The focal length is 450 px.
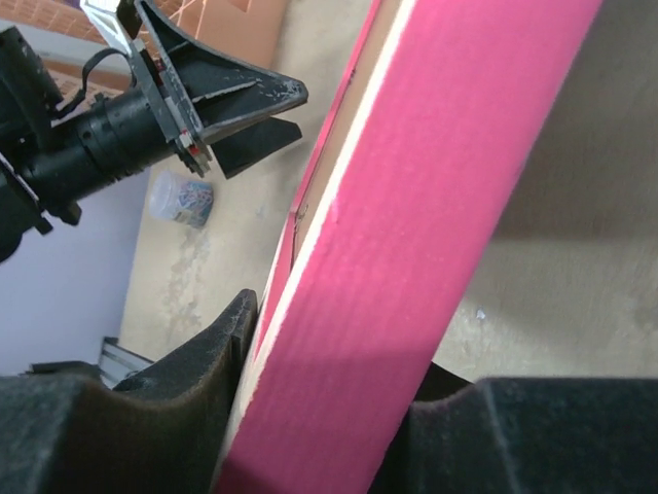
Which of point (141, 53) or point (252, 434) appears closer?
point (252, 434)

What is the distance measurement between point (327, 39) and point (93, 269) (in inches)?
20.23

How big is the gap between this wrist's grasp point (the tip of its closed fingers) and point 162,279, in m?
0.490

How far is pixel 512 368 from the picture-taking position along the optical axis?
23.2 cm

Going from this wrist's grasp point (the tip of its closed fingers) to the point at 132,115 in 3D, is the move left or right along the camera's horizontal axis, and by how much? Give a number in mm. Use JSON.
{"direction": "left", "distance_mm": 130}

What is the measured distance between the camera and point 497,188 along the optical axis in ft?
0.190

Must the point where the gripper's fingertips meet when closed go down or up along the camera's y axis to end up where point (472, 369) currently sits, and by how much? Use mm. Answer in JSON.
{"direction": "down", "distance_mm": 49}

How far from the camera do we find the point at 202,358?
8.7 cm

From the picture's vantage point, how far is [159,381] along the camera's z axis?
2.84 inches

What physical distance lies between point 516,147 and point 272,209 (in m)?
0.379

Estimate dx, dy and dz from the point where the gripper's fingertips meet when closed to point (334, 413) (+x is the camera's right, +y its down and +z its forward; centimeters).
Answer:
(1.2, 0.5, -8.8)

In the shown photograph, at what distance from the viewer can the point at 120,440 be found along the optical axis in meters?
0.043

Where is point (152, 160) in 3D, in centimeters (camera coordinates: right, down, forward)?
(-13.5, -6.6, 33.4)

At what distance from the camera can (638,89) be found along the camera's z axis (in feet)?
0.697

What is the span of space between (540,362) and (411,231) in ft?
0.644

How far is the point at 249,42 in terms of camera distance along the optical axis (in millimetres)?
470

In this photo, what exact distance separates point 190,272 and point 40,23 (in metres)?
0.382

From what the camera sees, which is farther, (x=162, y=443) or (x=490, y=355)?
(x=490, y=355)

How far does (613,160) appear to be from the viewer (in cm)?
21.4

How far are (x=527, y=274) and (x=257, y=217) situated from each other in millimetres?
278

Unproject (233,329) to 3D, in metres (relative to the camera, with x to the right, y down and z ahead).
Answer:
(-0.023, 0.020, 0.104)

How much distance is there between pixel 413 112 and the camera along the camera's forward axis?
0.056 m

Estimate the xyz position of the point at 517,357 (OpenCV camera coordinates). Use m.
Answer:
(0.095, 0.056, 0.230)

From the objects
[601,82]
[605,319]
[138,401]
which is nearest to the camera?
[138,401]

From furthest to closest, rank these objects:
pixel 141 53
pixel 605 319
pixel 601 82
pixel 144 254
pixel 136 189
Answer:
1. pixel 136 189
2. pixel 144 254
3. pixel 141 53
4. pixel 601 82
5. pixel 605 319

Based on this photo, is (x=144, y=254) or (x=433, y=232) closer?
(x=433, y=232)

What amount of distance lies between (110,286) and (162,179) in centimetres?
28.5
